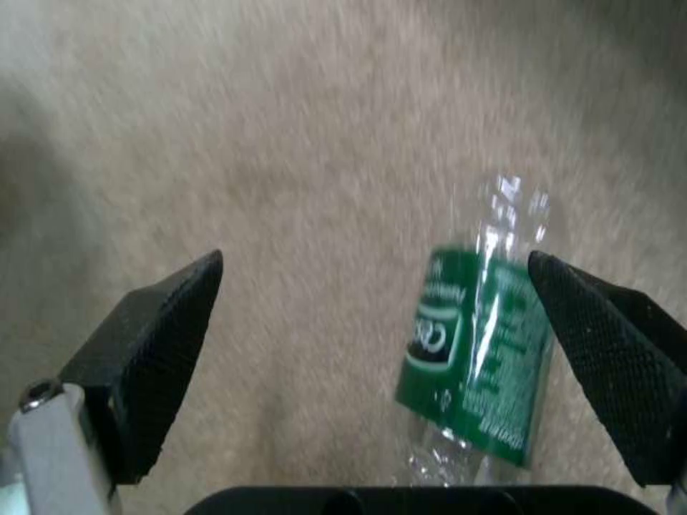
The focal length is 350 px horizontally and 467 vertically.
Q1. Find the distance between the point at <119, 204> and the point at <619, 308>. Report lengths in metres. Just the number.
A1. 0.240

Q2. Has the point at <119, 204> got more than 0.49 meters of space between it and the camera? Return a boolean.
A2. False

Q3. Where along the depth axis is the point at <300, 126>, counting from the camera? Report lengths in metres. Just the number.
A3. 0.206

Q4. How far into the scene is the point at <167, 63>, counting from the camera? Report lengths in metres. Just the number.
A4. 0.228

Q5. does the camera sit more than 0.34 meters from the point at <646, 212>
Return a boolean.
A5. False

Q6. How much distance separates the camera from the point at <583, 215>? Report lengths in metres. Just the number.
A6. 0.191

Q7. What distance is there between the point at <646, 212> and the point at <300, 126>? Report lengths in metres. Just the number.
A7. 0.193

